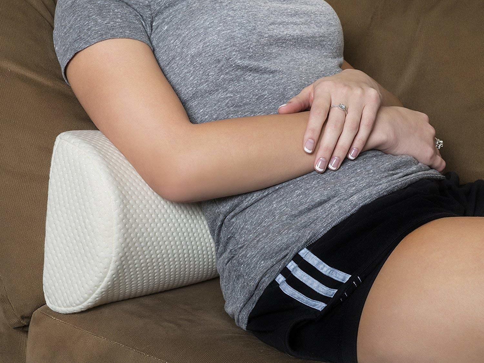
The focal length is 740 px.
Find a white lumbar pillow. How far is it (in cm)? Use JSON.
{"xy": [115, 230], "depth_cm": 77.5}
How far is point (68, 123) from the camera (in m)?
0.93
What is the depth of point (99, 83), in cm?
79.7
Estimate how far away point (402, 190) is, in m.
0.77
